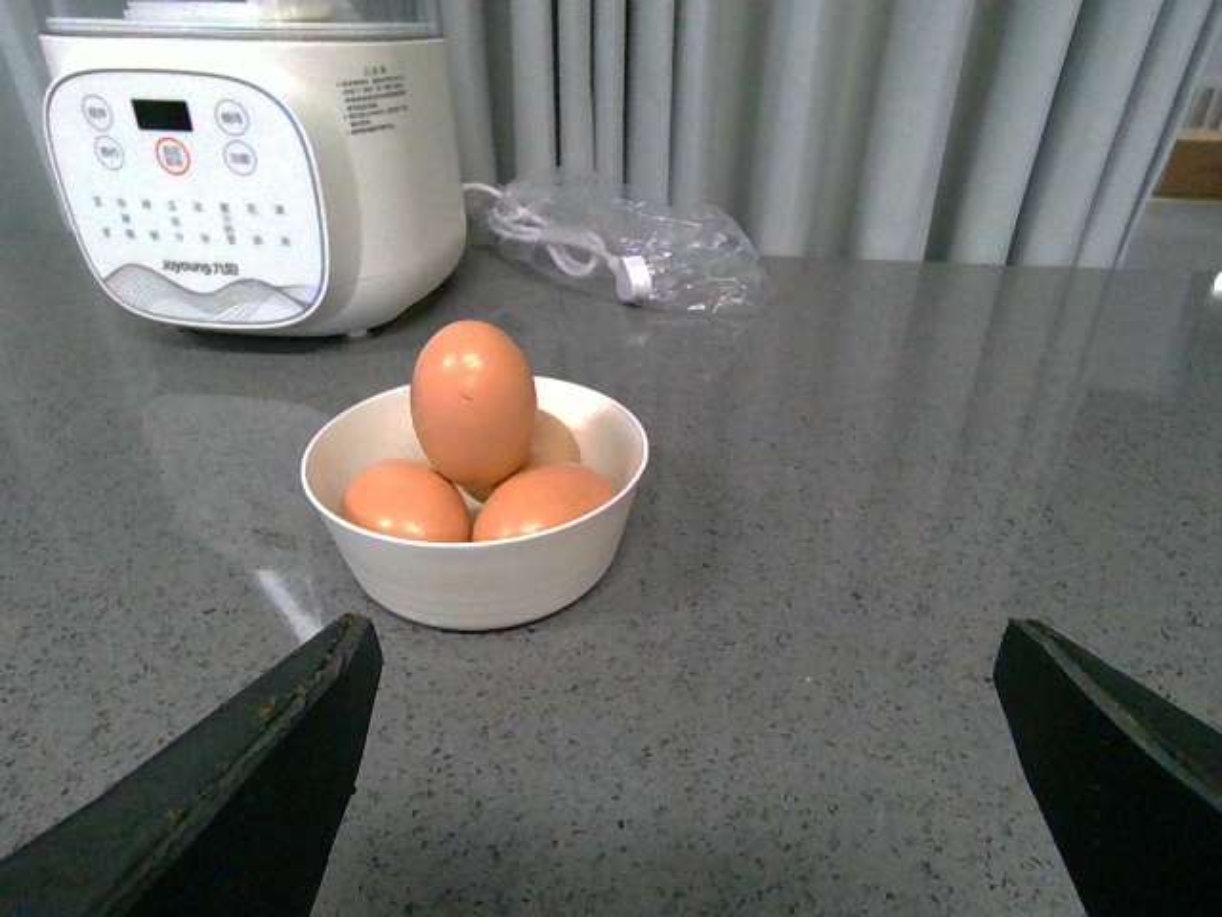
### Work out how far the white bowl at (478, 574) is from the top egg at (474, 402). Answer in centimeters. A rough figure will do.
6 cm

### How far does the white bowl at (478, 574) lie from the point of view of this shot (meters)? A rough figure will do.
0.23 m

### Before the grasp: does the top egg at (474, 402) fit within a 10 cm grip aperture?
yep

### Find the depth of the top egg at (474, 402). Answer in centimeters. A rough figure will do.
24 cm

